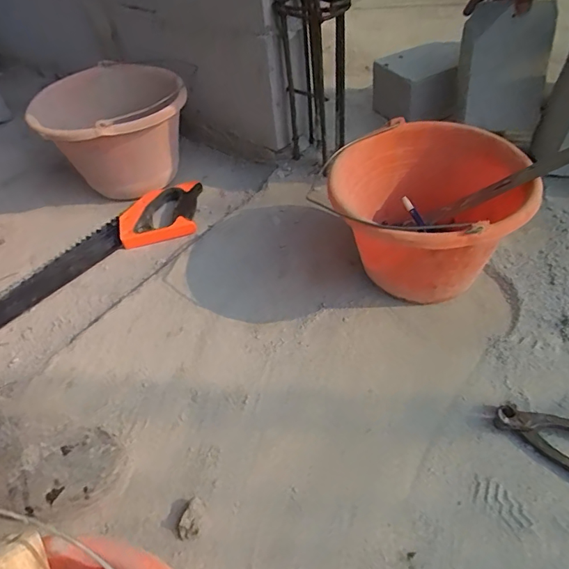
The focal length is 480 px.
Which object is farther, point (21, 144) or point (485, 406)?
point (21, 144)

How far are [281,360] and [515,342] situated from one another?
0.954 feet

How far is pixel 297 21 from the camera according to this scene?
0.780 meters

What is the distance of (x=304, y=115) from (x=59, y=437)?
672 mm

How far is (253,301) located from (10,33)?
3.555ft

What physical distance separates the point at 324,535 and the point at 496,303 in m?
0.362

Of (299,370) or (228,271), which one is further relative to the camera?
(228,271)

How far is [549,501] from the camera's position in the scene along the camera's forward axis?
0.453m

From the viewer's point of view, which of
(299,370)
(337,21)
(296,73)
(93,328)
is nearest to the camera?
(299,370)

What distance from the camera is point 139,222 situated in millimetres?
822

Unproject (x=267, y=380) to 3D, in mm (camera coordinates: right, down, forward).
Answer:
(-20, 118, 588)

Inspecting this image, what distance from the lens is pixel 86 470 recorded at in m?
0.491

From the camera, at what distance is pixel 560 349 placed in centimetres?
56.4

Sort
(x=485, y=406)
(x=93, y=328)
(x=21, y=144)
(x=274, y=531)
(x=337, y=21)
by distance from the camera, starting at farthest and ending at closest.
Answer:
1. (x=21, y=144)
2. (x=337, y=21)
3. (x=93, y=328)
4. (x=485, y=406)
5. (x=274, y=531)

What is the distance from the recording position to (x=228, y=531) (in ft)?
1.556

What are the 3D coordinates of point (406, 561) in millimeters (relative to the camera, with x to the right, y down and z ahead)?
(112, 254, 438)

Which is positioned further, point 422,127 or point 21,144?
point 21,144

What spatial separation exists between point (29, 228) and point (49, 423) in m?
0.486

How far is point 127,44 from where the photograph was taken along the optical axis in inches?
37.31

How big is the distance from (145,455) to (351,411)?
0.771 feet

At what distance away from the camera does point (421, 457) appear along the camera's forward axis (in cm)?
49.8

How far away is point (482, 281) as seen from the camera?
0.646 meters

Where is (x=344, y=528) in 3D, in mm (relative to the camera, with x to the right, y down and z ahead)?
(58, 235, 463)
